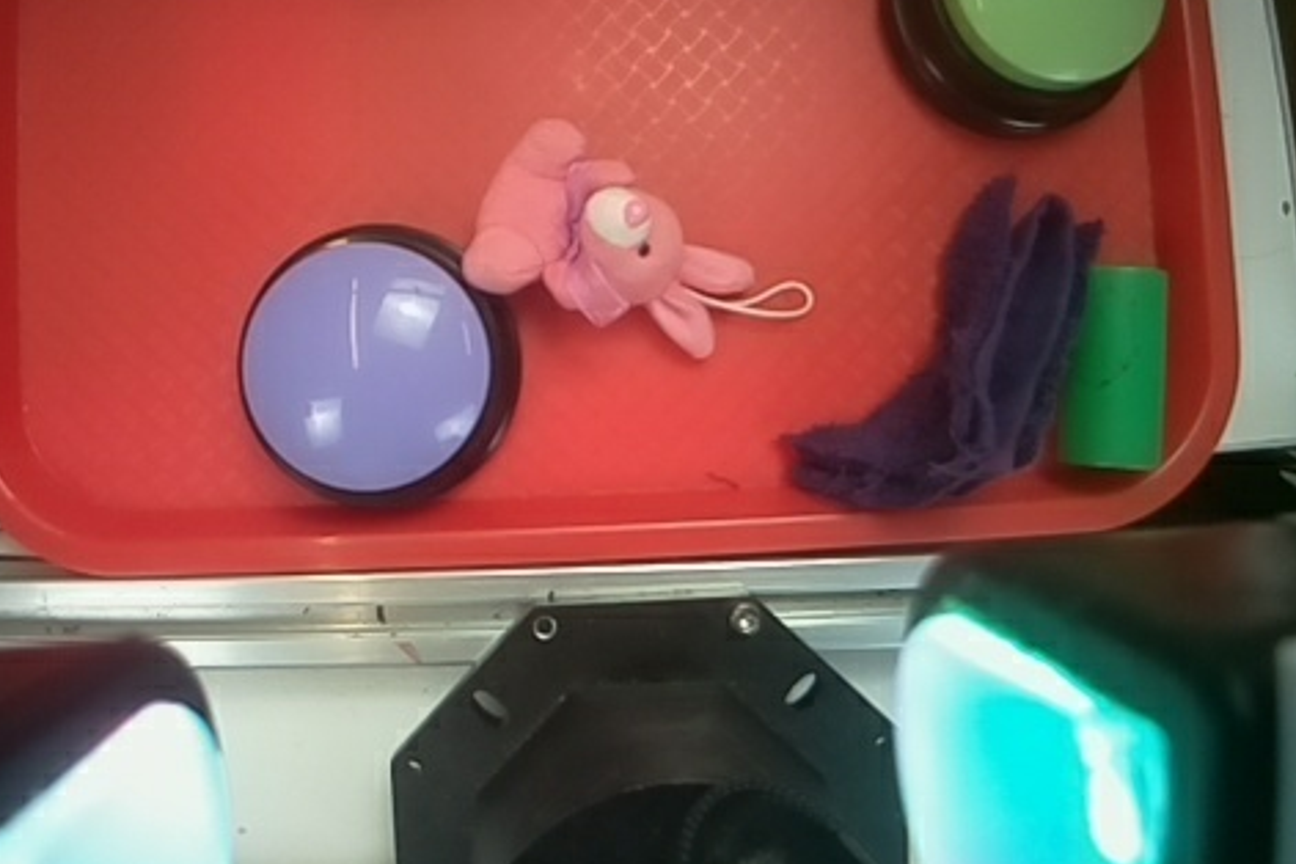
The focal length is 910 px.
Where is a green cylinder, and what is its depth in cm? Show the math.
Location: (1113, 367)
Endpoints: (1111, 468), (1118, 268)
Span in pixels = √((1118 - 1111)² + (468 - 268)²) = 200 px
Actual span ≈ 6.0 cm
Distance = focal length · actual span / span in pixels = 910 · 6.0 / 200 = 27.3 cm
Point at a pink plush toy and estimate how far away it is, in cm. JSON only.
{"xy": [595, 246], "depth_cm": 25.8}
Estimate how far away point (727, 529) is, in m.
0.28
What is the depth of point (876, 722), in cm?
26.4
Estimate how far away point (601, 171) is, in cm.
26.1
